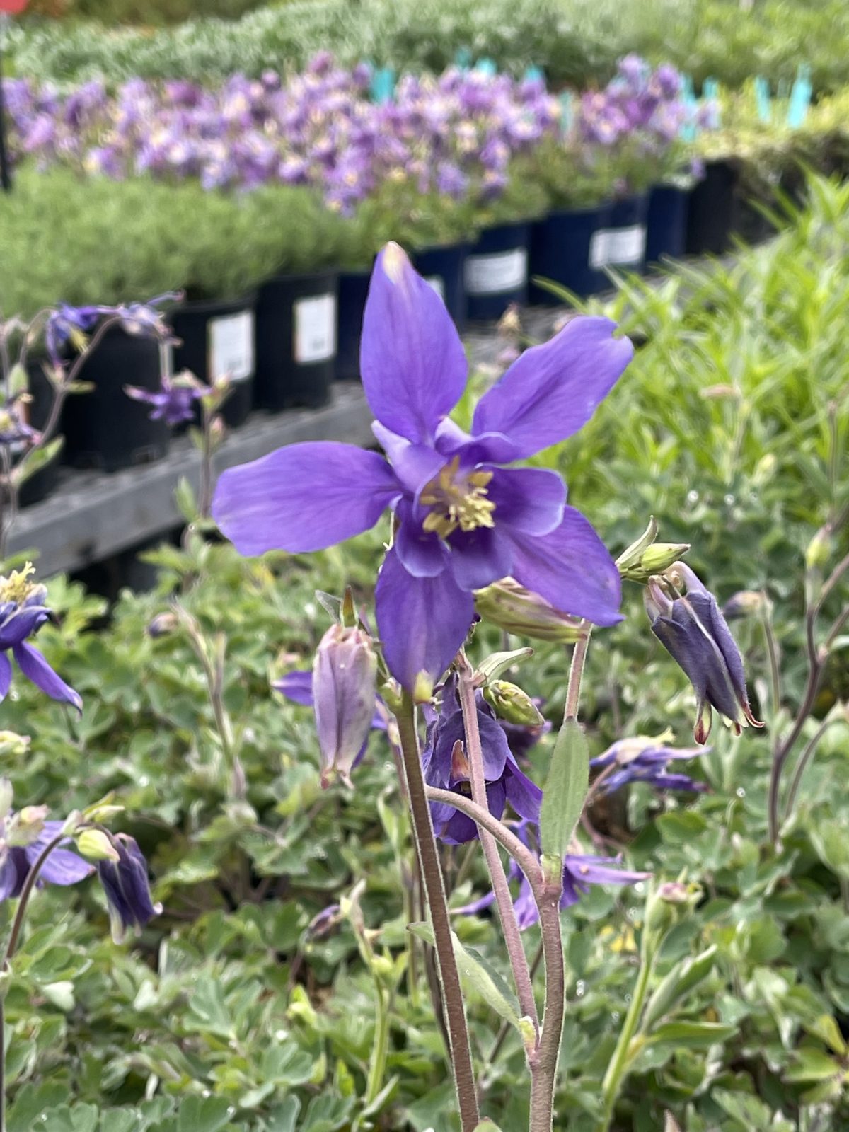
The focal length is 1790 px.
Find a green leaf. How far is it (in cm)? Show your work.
Pixel: (564, 789)
Endpoints: (554, 856), (576, 720)
Span in the image = √((576 − 554)² + (856 − 720)²) = 138 px
Physical span ≈ 2.1 cm
Depth = focal length × physical span ÷ span in the image = 1790 × 2.1 ÷ 138 = 27.2 cm
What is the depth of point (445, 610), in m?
0.262
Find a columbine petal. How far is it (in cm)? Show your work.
Pixel: (407, 350)
Endpoints: (392, 243), (424, 441)
Span in the image = √((424 − 392)² + (441 − 243)²) = 201 px
Physical span ≈ 3.0 cm
Depth = focal length × physical span ÷ span in the image = 1790 × 3.0 ÷ 201 = 26.7 cm
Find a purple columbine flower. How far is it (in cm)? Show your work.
Pixel: (444, 478)
Endpoints: (243, 552), (614, 328)
Span in the image = √((614 − 243)² + (552 − 328)²) = 433 px
Physical span ≈ 6.4 cm
Depth = focal length × physical span ÷ span in the image = 1790 × 6.4 ÷ 433 = 26.5 cm
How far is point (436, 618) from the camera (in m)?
0.262
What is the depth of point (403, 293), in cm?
26.2
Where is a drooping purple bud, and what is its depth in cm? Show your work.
Pixel: (699, 647)
Endpoints: (667, 572), (737, 733)
Span in the image = √((737 − 667)² + (733 − 572)²) = 176 px
Physical span ≈ 2.8 cm
Depth = focal length × physical span ÷ span in the image = 1790 × 2.8 ÷ 176 = 28.5 cm
